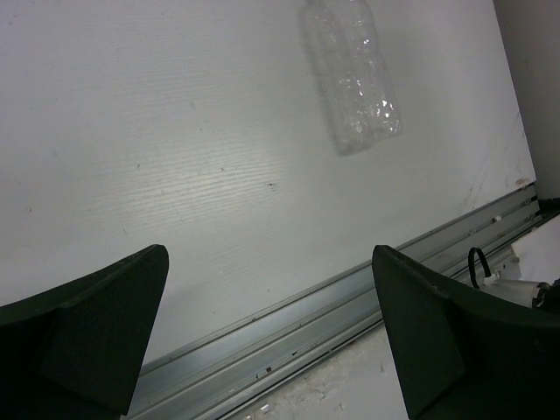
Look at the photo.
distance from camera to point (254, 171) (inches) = 13.5
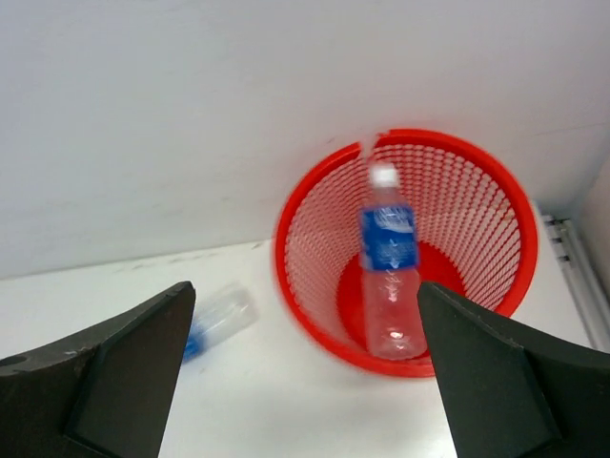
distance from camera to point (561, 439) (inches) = 2.6
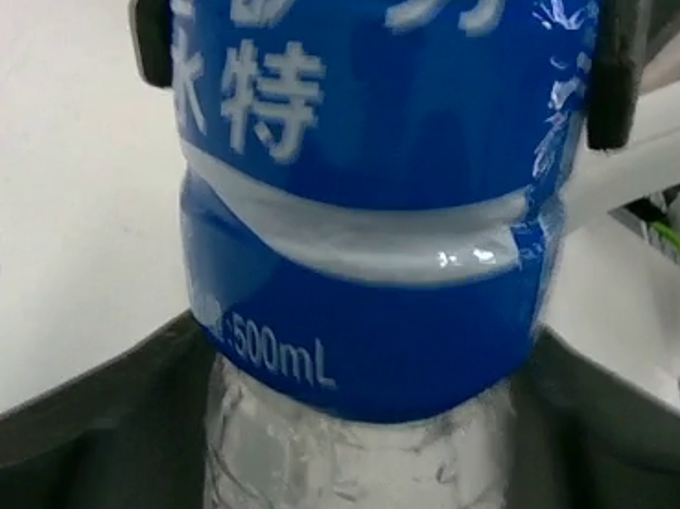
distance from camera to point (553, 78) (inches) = 3.2
